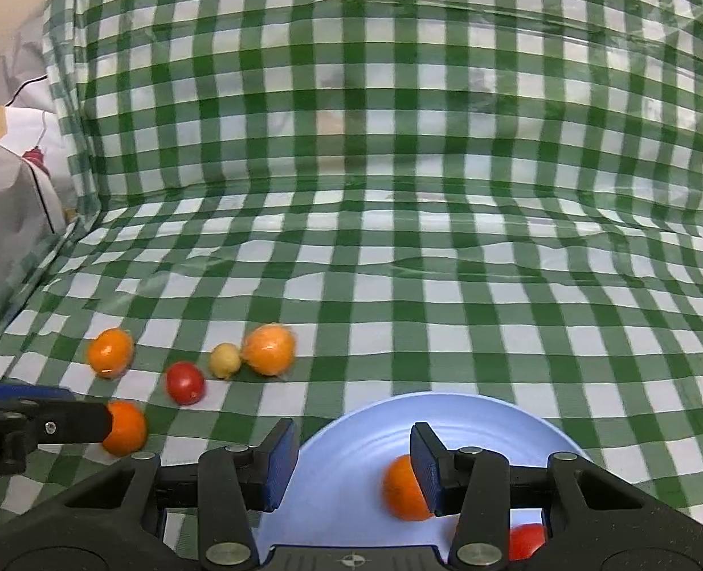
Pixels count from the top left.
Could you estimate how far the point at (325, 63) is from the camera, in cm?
I'd estimate 46.6 centimeters.
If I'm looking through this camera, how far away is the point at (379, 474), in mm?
That's 240 millimeters.
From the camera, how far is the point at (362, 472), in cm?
Roughly 24.1 centimeters.
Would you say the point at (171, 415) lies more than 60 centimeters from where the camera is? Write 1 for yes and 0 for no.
0
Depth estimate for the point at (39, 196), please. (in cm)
Roughly 43.1 centimeters.
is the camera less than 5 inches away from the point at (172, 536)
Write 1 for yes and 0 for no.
0
